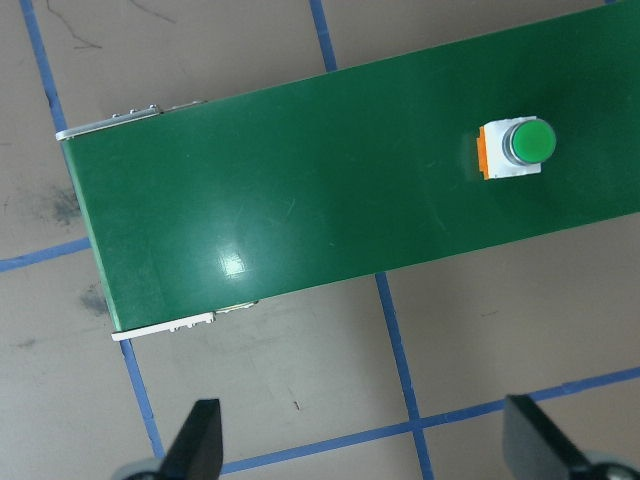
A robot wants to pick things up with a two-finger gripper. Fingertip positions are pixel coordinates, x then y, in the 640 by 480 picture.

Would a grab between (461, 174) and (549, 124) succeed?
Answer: Yes

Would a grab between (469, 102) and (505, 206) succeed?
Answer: Yes

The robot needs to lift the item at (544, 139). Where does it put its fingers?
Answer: [[450, 148], [564, 135]]

